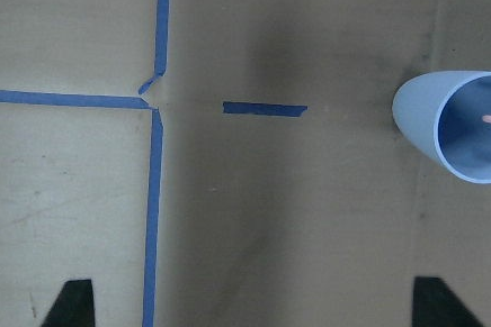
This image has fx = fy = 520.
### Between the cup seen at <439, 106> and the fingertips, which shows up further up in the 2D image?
In the 2D image, the cup seen at <439, 106> appears further up.

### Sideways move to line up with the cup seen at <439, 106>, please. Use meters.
Roughly 0.141 m to the right.

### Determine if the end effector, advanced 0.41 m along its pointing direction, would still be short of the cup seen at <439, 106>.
no

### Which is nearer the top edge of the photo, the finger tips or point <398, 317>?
The finger tips are nearer the top of the photo than point <398, 317>.

